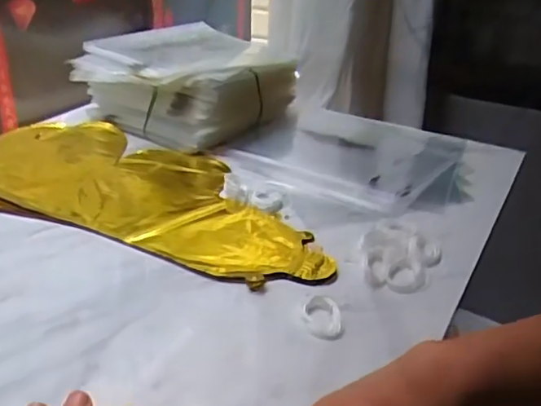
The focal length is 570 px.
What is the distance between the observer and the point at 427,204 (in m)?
0.620

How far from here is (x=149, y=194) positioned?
2.028ft

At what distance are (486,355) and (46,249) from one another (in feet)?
1.259

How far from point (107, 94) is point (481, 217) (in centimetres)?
51.3

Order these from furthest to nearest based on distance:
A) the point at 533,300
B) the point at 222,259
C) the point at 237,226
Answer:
1. the point at 533,300
2. the point at 237,226
3. the point at 222,259

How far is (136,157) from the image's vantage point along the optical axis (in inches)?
27.59

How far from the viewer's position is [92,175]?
2.212 ft

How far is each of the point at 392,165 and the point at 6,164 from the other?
1.528 ft

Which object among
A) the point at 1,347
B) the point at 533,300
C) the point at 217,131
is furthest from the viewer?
the point at 533,300

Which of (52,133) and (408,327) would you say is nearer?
(408,327)

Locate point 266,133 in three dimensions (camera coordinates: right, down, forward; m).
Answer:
(-0.006, -0.096, 0.795)

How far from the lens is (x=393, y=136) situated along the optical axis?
2.521 ft

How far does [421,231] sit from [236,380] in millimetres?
257

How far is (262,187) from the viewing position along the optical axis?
2.078 feet

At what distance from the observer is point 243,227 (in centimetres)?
56.5

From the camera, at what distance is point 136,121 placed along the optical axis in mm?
760

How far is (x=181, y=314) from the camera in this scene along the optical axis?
0.450 m

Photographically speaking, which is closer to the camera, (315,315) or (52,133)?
(315,315)

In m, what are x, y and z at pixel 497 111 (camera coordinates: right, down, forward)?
(0.451, -0.182, 1.142)

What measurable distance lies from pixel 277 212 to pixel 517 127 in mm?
699

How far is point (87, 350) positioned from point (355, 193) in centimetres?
33.7

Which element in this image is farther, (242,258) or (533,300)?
(533,300)

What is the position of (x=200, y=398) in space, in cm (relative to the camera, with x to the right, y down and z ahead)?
(-4.6, 13.0, 38.3)
